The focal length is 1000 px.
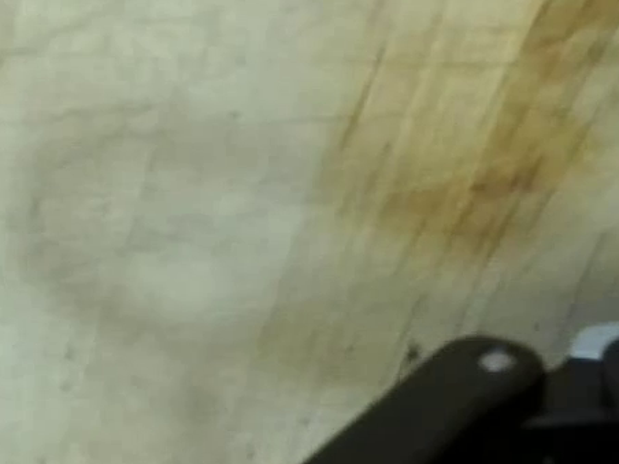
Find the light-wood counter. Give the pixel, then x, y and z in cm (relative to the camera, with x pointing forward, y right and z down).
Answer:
[134,227], at (16.1, -2.5, -0.1)

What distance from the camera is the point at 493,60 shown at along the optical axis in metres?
0.150

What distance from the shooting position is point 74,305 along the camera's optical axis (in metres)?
0.166

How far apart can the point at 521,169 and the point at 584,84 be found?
0.017 m

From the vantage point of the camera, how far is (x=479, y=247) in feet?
0.524

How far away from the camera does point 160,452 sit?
0.173 m

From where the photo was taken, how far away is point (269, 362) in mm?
167

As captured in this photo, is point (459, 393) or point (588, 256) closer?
point (459, 393)

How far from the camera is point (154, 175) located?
15.9cm

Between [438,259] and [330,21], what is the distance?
0.134ft

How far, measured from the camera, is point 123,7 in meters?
0.151

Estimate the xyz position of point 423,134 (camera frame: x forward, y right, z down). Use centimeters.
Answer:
(15.5, 1.8, -1.5)

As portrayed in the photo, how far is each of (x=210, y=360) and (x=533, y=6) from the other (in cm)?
7.5

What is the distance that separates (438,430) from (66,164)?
0.250 ft

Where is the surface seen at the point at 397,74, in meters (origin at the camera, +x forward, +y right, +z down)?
(0.152, 0.013, -0.024)

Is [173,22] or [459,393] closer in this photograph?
[459,393]

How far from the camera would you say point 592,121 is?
0.500 feet
